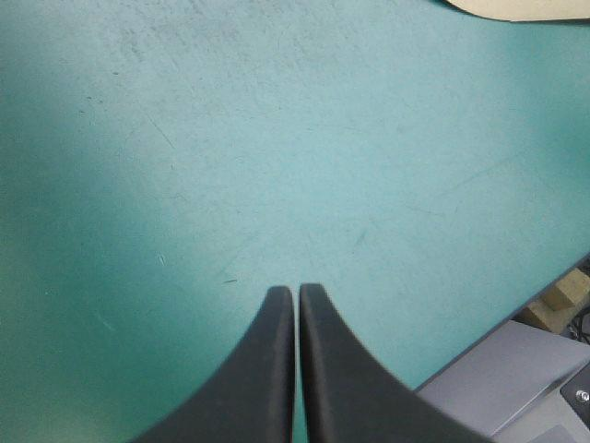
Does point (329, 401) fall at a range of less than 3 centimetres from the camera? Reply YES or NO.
NO.
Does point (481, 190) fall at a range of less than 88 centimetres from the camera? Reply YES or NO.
YES.
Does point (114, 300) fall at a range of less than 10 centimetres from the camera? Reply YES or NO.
NO.
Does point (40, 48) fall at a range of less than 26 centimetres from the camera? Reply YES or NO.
NO.
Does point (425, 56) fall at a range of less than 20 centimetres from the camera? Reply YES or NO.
NO.
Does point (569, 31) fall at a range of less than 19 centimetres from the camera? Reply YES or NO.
NO.
